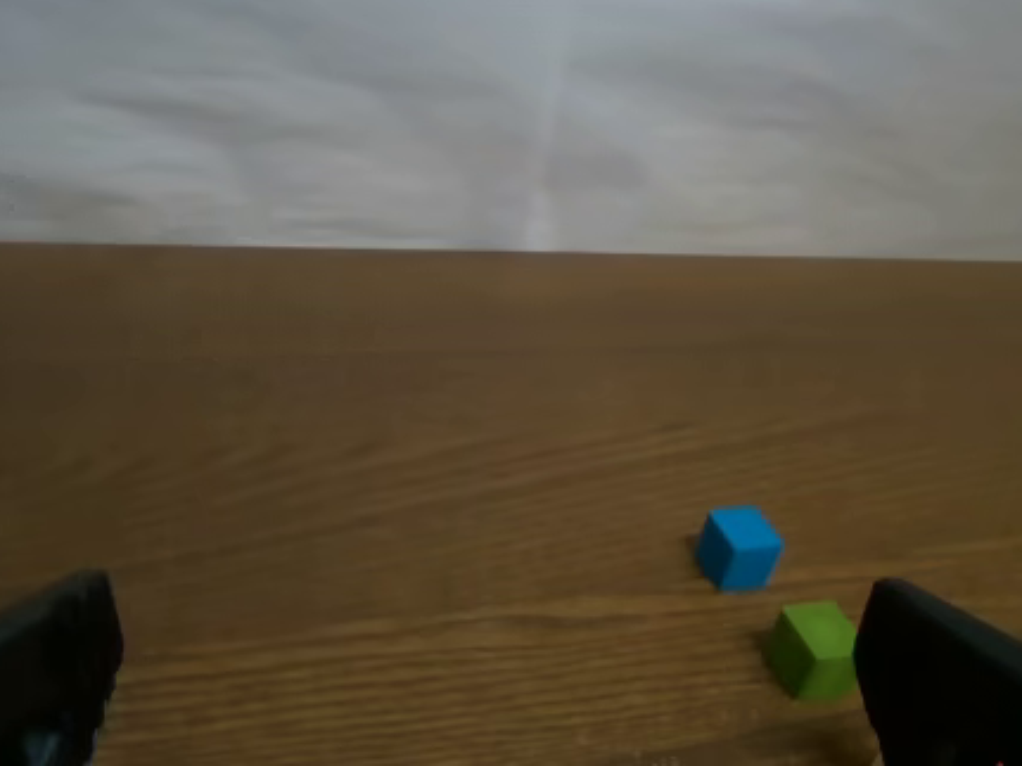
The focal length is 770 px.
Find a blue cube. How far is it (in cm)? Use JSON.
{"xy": [738, 546], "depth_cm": 34.9}
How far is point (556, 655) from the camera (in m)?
0.32
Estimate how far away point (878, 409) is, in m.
0.53
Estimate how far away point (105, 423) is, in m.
0.40
